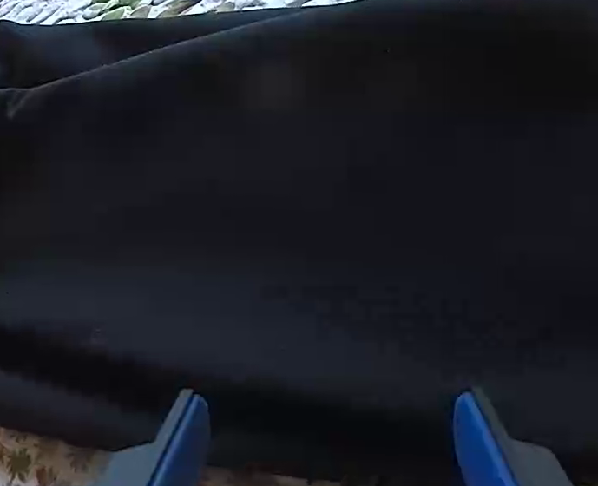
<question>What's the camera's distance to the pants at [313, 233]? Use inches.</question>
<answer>~5.8 in</answer>
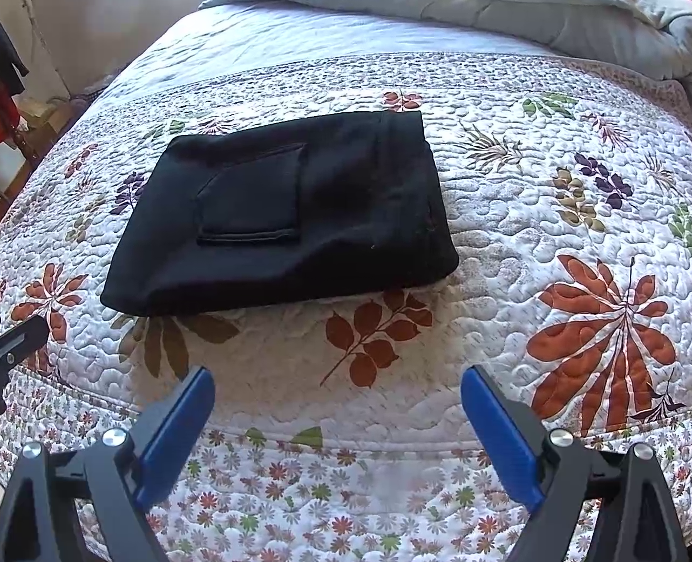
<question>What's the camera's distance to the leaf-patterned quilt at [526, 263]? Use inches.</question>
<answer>~9.8 in</answer>
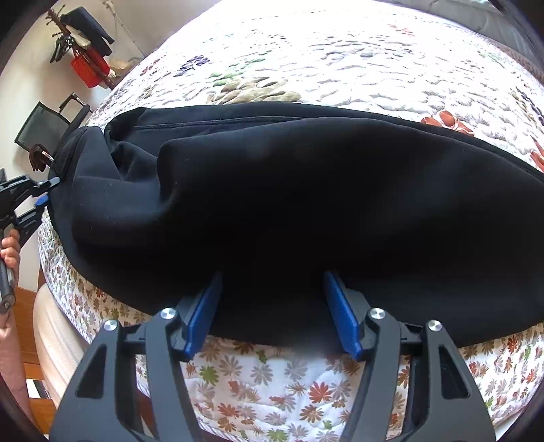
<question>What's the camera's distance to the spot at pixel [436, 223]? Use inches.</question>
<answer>~3.4 in</answer>
